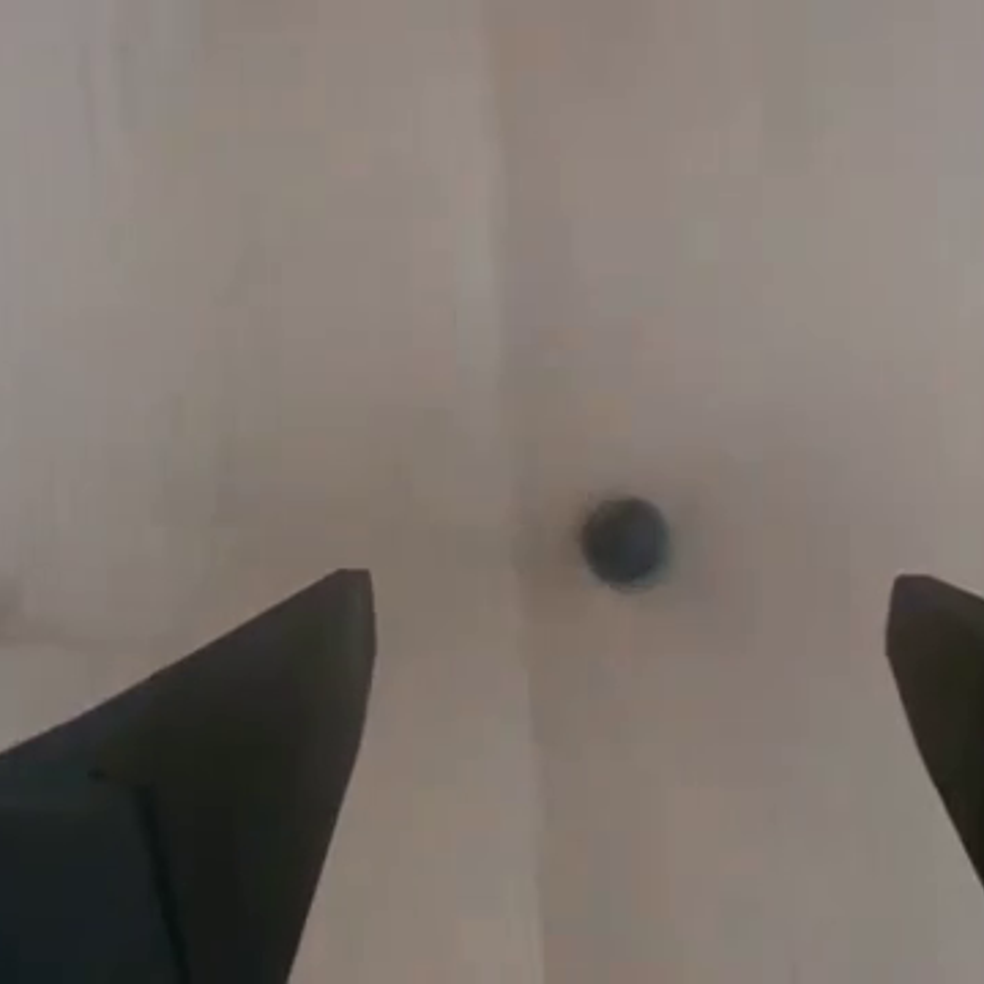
<question>What advance is still needed to bring the fingertips level with the lone dark berry near (624, 537) (centimeters)? Answer in a sentence.</question>
<answer>Projected onto the approach axis, the distance from the fingertips to the lone dark berry near (624, 537) comes to 4.5 cm.</answer>
